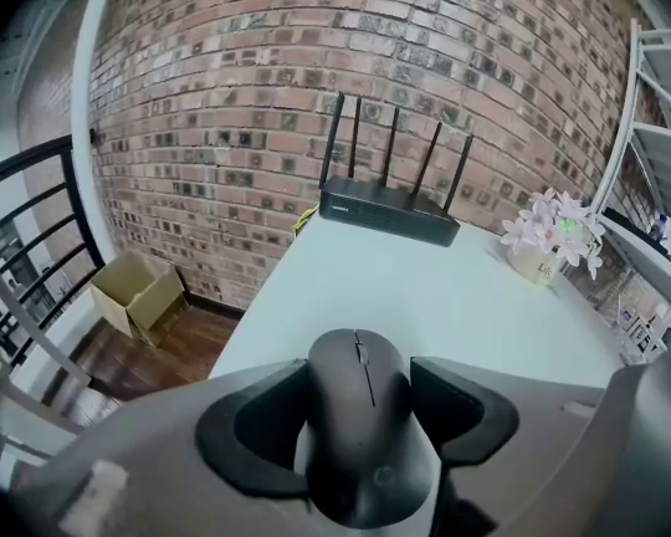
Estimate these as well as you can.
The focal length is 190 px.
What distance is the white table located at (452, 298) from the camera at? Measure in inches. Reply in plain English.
The white table located at (452, 298) sits about 7.6 in away.
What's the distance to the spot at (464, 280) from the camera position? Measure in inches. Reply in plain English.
Estimated at 9.0 in.
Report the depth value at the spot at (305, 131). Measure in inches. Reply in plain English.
17.6 in, roughly.
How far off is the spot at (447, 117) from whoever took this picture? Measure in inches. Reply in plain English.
Its depth is about 14.1 in.
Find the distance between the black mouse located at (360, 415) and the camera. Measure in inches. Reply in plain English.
Its depth is about 3.4 in.
